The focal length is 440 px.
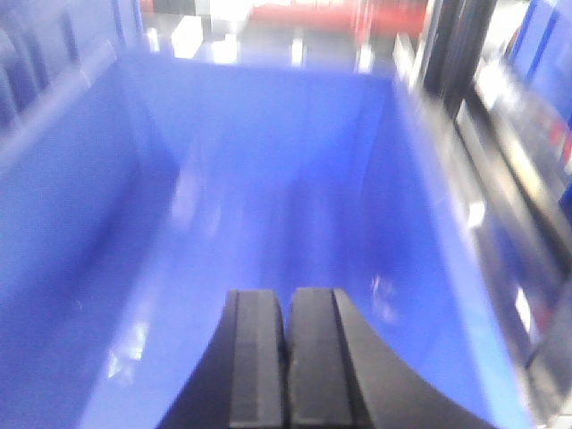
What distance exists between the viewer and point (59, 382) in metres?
0.378

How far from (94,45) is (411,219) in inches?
24.79

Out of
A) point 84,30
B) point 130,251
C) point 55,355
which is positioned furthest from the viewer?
point 84,30

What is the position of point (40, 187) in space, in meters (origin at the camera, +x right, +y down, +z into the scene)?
(-0.212, -0.011, 0.386)

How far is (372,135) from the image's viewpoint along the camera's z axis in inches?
22.82

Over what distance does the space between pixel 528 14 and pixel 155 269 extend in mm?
859

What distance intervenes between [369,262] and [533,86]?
0.631 meters

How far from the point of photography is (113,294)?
0.453m

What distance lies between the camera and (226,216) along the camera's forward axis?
559 mm

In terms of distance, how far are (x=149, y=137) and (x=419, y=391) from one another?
1.855 feet

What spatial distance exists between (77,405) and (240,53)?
0.400 m

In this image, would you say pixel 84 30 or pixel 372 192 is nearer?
pixel 372 192

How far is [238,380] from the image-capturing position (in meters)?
0.078

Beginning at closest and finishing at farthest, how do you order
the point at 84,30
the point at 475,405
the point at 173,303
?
the point at 475,405, the point at 173,303, the point at 84,30

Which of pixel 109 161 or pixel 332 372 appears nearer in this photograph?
pixel 332 372

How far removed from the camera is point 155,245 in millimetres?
512

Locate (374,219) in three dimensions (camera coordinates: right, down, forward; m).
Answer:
(0.107, 0.024, 0.536)

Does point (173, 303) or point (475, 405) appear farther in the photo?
point (173, 303)

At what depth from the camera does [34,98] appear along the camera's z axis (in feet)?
1.957

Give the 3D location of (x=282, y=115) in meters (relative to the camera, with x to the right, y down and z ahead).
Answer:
(-0.004, -0.108, 0.572)

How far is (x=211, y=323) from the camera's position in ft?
1.426

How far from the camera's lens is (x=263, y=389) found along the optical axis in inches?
3.00

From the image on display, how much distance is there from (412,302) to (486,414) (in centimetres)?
13.9
